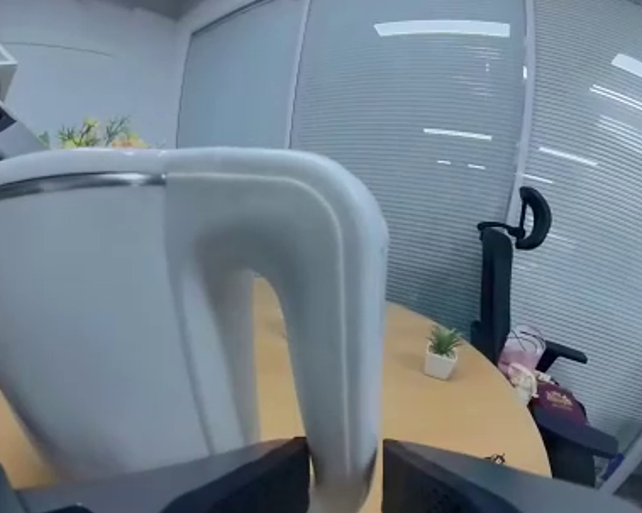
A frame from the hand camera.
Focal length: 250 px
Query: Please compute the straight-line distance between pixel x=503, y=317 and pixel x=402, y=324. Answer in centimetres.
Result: ~32.5 cm.
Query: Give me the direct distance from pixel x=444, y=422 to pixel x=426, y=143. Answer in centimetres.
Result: ~104.4 cm.
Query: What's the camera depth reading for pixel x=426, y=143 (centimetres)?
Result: ~99.5 cm.
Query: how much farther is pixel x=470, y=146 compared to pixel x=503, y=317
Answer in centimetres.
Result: ~30.3 cm.
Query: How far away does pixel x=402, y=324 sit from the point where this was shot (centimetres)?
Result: ~58.6 cm.
